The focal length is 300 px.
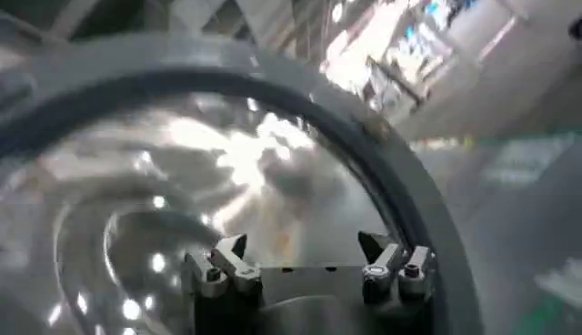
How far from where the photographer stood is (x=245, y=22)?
5259mm

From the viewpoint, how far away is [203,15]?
4.60 m

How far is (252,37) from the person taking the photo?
18.391 ft

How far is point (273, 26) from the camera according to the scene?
18.585 ft

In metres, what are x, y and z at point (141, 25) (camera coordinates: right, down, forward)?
(-2.114, -2.041, 4.186)

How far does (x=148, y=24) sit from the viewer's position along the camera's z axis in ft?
13.63

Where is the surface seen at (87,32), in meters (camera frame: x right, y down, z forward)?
(-2.645, -1.800, 3.858)

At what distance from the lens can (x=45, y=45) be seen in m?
3.19

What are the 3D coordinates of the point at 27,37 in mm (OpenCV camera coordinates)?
(-2678, -1353, 3033)

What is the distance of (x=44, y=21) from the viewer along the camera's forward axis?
3.04 metres

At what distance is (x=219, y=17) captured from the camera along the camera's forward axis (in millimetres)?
5093

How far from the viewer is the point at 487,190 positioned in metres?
0.95
